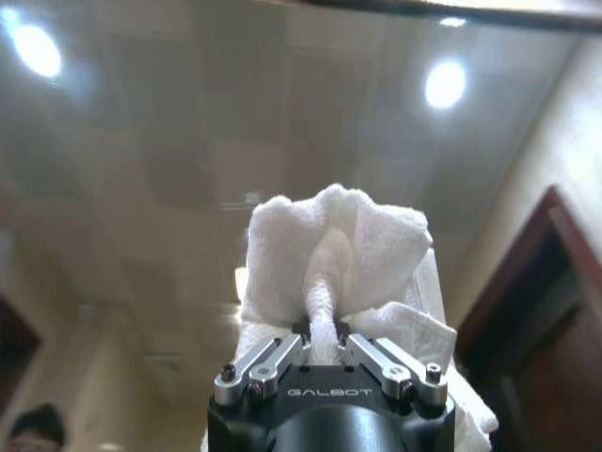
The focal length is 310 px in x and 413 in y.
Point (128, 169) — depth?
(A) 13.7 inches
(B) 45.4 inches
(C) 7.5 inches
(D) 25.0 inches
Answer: (B) 45.4 inches
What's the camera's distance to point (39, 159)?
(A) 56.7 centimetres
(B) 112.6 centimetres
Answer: (B) 112.6 centimetres
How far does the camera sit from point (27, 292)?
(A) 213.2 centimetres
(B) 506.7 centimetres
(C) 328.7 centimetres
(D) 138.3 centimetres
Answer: (D) 138.3 centimetres
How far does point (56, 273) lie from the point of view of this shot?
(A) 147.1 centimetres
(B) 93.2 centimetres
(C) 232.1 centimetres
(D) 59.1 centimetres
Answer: (A) 147.1 centimetres
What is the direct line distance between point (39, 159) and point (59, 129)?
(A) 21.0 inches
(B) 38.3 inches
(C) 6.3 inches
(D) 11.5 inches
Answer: (C) 6.3 inches
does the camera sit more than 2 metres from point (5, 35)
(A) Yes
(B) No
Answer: (B) No
